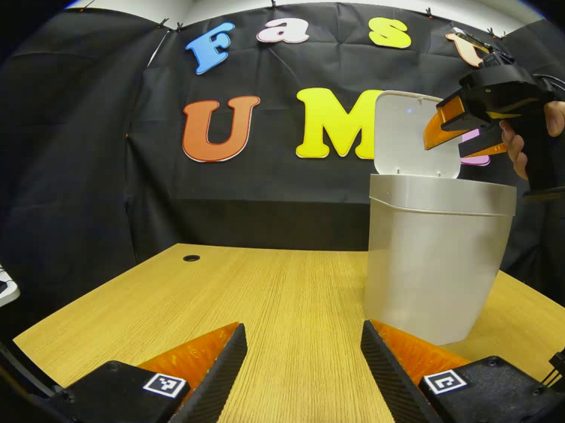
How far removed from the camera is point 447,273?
0.228m

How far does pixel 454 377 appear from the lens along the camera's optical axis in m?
0.052

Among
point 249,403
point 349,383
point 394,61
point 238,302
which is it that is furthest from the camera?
point 394,61

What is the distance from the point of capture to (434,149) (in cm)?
36.7

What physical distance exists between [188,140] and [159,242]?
0.439 metres

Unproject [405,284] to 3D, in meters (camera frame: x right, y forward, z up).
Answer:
(0.145, 0.245, -0.097)

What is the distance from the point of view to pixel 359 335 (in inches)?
12.64

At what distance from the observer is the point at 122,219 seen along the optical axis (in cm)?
79.6

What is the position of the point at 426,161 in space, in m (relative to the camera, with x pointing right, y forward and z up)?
(0.261, 0.375, 0.111)

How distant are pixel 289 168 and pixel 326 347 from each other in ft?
1.941

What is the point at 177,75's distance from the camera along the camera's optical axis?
76.9 centimetres

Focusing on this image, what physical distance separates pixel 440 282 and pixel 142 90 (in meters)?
1.193

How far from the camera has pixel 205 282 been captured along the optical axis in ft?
1.679

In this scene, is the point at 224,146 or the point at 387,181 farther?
the point at 224,146

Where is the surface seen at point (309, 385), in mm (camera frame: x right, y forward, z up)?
(27, 222, -245)

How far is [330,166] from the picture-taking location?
73.4cm

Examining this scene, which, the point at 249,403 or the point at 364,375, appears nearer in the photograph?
the point at 249,403

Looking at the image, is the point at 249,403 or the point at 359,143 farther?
the point at 359,143

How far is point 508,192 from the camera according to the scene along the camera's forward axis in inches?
7.55

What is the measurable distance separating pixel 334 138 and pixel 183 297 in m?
0.666

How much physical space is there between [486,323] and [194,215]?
2.885 feet

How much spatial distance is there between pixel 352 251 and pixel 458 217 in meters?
0.542

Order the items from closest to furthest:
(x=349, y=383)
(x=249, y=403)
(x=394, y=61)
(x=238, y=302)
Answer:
(x=249, y=403), (x=349, y=383), (x=238, y=302), (x=394, y=61)
